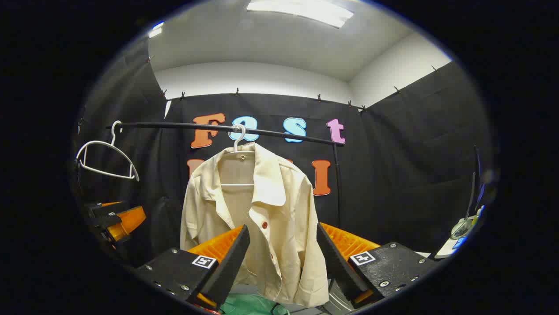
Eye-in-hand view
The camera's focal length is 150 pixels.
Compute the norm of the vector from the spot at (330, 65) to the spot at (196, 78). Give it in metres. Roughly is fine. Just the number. 2.23
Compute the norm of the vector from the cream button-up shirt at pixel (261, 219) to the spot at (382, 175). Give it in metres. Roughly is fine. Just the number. 1.27
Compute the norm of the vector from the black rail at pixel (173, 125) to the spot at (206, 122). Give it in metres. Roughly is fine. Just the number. 0.79
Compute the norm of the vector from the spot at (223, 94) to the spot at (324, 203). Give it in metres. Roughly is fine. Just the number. 1.43
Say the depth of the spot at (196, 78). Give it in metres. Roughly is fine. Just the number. 1.53
